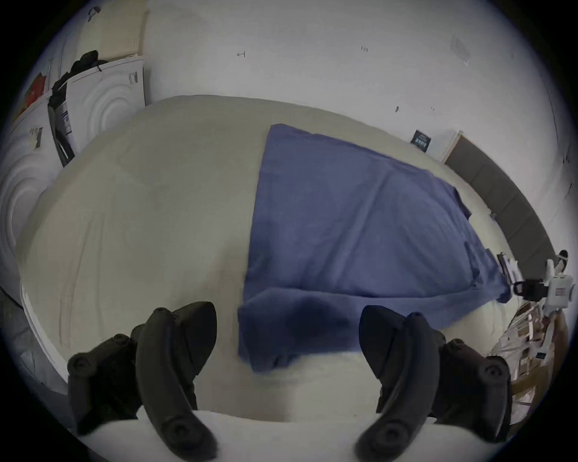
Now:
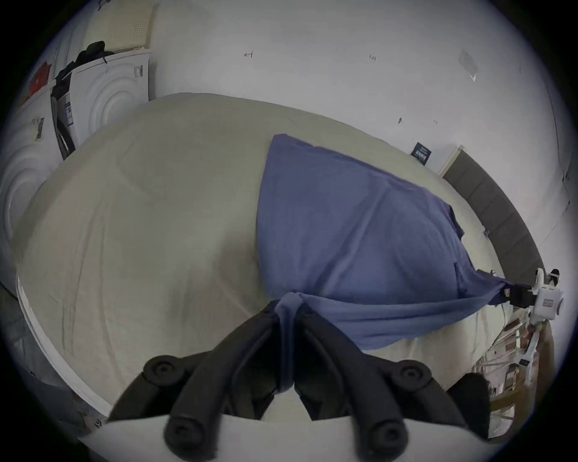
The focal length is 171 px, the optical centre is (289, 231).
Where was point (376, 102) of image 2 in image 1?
[371, 92]
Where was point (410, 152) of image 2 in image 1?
[410, 140]
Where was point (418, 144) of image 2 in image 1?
[417, 132]
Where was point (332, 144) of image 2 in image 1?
[331, 132]
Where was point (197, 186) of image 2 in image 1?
[195, 173]
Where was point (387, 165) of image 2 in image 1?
[387, 151]
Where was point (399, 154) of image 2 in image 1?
[398, 141]
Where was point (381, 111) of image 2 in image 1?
[377, 100]
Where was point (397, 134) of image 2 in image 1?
[395, 123]
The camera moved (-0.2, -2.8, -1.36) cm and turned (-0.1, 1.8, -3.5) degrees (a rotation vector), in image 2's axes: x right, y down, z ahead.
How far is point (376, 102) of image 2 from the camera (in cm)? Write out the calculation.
In image 1: (371, 92)
Lens distortion: too large to triangulate
Estimated depth: about 73.3 cm
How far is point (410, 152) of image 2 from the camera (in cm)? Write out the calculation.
In image 1: (410, 140)
Lens distortion: too large to triangulate
Estimated depth: about 94.4 cm
